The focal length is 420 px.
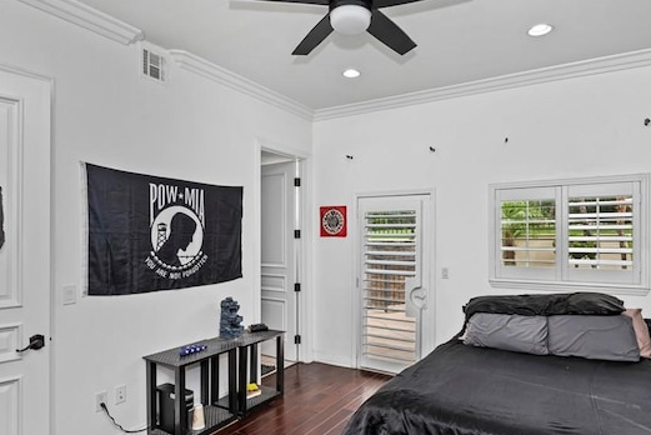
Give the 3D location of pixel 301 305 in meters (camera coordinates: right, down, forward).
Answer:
(-0.28, 1.06, 5.03)

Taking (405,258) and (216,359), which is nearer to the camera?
(216,359)

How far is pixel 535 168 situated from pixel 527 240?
2.20 ft

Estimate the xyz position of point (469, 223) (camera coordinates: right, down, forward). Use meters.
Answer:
(1.43, 0.06, 4.09)

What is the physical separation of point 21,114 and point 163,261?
134 cm

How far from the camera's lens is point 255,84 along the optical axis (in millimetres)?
4137

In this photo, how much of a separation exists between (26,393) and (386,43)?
2.90 meters

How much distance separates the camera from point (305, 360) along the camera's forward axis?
16.4 ft

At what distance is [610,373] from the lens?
2596 millimetres

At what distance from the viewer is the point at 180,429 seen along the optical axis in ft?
9.61

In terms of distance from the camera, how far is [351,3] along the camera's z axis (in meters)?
2.09

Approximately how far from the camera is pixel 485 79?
3.95 metres

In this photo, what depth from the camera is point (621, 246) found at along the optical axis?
3.37 metres

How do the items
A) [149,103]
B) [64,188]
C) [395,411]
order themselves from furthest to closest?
[149,103]
[64,188]
[395,411]

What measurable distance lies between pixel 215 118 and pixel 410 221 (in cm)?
219

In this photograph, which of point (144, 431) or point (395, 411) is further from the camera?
point (144, 431)

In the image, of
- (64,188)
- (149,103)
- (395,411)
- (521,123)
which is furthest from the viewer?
(521,123)

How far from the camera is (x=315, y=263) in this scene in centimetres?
505

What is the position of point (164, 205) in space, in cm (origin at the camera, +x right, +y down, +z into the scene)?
(-125, -9, 331)

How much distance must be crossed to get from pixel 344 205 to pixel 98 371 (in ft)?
9.54

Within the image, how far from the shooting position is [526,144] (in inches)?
151

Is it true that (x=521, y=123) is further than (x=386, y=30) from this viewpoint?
Yes

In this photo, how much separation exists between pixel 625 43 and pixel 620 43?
4cm
